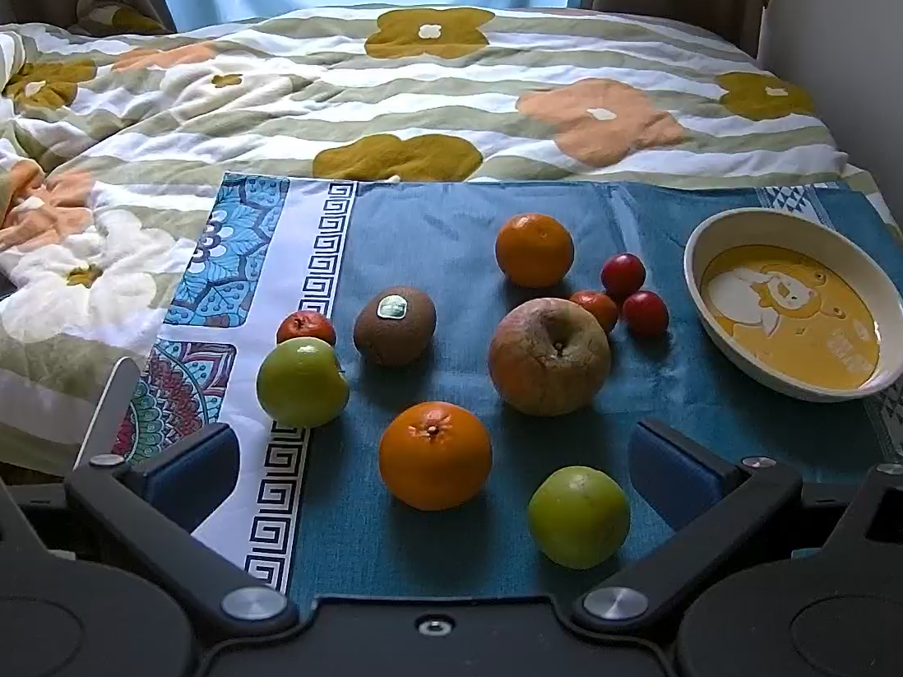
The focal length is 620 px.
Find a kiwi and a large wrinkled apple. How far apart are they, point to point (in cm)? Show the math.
Kiwi: at (393, 332), depth ≈ 38.3 cm
Large wrinkled apple: at (548, 358), depth ≈ 33.6 cm
Offset across the image ≈ 9.0 cm
Depth offset = 38.3 - 33.6 = 4.7 cm
Distance = √(offset across the image² + depth offset²) = √(9.0² + 4.7²) = 10.2 cm
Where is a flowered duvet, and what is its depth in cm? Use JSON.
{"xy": [55, 154], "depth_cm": 96.0}
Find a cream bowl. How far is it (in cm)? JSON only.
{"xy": [722, 232], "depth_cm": 46.5}
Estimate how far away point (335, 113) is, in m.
1.044
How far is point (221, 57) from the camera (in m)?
1.174
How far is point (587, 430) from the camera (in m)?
0.365
